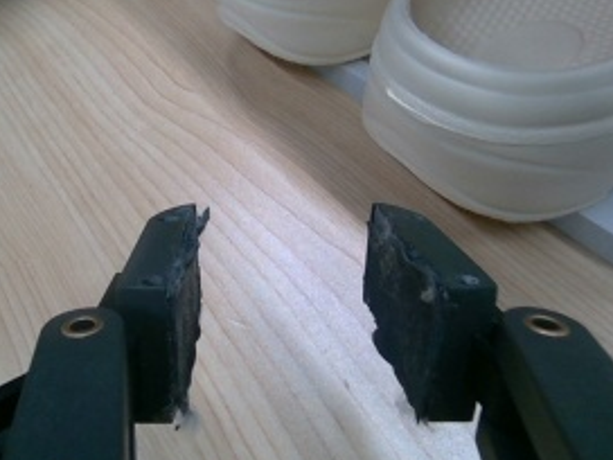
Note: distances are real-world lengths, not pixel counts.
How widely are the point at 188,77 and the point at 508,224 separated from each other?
0.16m

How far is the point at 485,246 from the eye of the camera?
0.583 feet

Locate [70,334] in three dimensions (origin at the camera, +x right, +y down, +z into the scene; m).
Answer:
(-0.032, 0.015, 0.064)

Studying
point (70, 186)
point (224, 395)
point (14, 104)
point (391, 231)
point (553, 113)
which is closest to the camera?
point (391, 231)

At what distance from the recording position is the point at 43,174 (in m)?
0.21

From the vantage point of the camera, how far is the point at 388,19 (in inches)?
5.90

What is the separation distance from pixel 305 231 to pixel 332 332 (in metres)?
0.04

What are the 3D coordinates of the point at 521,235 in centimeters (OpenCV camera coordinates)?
(7.3, 0.2, 17.9)

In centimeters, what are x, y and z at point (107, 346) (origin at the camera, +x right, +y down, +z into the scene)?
(-2.7, 1.6, 6.3)

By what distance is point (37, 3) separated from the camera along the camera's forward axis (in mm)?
287

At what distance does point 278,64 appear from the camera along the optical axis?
23.7 cm

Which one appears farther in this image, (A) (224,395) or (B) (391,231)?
(A) (224,395)

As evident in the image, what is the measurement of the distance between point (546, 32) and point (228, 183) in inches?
4.85

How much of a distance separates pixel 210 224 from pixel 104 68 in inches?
4.82

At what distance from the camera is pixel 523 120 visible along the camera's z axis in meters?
0.13

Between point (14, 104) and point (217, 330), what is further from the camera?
point (14, 104)

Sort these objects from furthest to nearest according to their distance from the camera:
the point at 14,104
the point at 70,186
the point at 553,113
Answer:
the point at 14,104 > the point at 70,186 > the point at 553,113

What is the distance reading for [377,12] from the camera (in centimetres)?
19.9

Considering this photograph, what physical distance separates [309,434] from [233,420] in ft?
0.08

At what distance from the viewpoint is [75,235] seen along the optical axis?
190 millimetres

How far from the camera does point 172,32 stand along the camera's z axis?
25.8 centimetres

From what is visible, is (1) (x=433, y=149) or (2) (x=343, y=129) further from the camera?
(2) (x=343, y=129)

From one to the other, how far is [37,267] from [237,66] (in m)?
0.13
